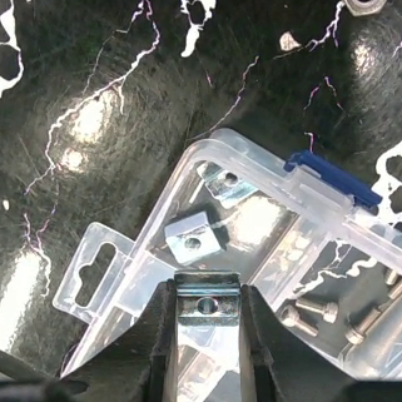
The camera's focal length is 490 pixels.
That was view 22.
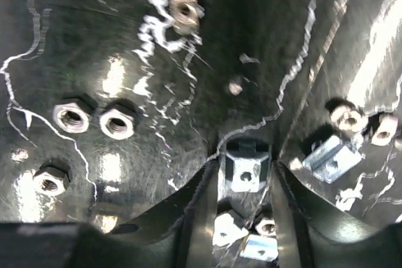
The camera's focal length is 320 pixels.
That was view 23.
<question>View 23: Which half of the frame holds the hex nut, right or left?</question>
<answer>Left</answer>
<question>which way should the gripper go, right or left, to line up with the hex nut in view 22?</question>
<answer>Right</answer>
